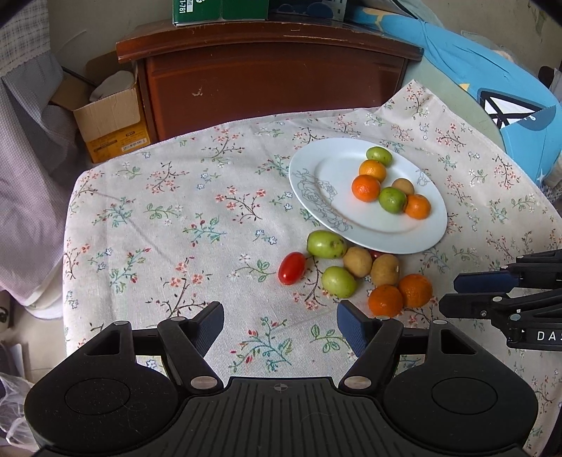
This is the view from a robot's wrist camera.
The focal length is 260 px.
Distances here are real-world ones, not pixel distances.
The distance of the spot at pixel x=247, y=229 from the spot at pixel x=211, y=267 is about 5.5 centimeters.
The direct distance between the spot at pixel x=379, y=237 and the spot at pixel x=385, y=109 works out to 33.1 centimeters.
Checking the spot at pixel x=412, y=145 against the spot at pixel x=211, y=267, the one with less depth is the spot at pixel x=211, y=267.
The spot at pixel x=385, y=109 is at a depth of 43.8 centimeters.
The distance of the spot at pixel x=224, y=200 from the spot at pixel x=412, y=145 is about 34.6 centimeters.
